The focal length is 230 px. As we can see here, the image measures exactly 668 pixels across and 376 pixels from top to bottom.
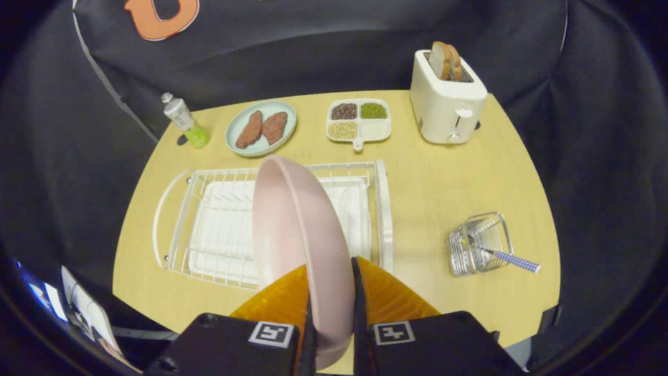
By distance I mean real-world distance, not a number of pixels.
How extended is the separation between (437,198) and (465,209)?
6.6cm

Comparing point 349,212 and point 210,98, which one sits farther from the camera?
point 210,98

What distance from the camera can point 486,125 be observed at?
0.52 m

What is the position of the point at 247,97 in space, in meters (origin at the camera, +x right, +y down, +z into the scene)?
(-0.315, -0.371, 0.735)

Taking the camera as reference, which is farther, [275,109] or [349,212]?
[275,109]

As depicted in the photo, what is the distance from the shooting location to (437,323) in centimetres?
6.6

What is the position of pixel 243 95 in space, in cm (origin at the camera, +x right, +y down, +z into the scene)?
(-33.1, -37.7, 72.9)

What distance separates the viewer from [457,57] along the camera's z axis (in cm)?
34.0

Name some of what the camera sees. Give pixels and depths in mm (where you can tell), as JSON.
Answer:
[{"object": "spoon", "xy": [509, 258]}, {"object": "pale wooden counter", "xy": [430, 194], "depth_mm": 445}, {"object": "pink plate", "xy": [298, 230]}, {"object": "small bottle", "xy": [184, 120], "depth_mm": 485}, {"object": "pale green plate", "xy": [262, 127], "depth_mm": 599}, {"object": "white toaster", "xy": [446, 97], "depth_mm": 370}]

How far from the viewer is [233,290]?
15.39 inches

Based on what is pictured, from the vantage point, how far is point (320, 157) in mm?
529

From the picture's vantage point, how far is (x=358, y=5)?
0.42 meters

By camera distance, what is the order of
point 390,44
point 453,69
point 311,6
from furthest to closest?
point 390,44 > point 311,6 > point 453,69

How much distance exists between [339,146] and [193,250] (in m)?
0.43

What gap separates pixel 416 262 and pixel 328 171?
0.28 meters

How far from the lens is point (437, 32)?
47.3 centimetres

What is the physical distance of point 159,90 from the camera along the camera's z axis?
64.1 centimetres

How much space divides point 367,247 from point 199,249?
35.1 cm
